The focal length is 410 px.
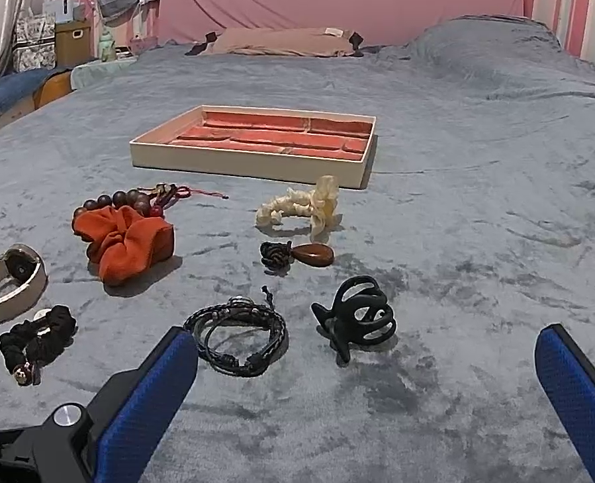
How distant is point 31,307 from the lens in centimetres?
30.0

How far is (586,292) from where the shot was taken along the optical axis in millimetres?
313

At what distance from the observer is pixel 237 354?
27.1 centimetres

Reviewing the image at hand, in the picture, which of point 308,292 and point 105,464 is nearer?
point 105,464

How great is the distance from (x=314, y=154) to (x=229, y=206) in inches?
7.86

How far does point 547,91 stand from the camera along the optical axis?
0.74 metres

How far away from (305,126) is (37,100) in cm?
188.2

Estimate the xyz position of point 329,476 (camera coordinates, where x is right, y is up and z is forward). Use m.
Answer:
(0.012, -0.124, 0.190)

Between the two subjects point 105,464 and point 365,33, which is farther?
point 365,33

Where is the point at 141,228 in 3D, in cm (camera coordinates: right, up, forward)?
(-12.8, 0.9, 31.9)

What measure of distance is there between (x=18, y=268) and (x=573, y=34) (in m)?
2.05

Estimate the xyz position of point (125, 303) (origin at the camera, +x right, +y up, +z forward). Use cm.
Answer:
(-13.9, -5.0, 30.5)

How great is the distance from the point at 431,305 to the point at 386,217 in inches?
5.60

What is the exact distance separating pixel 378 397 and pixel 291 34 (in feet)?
6.25

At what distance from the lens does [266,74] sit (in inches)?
46.69

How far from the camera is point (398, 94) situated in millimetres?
1012

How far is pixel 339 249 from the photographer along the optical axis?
1.254 ft

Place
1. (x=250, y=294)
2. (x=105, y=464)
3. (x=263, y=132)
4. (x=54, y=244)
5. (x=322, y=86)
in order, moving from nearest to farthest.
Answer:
(x=105, y=464) < (x=250, y=294) < (x=54, y=244) < (x=263, y=132) < (x=322, y=86)

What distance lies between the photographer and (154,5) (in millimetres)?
1949

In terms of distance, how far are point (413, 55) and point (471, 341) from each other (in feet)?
5.56

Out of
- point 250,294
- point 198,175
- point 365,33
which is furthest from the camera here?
point 365,33

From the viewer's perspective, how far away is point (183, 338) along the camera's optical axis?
0.11m

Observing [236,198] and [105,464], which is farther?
[236,198]
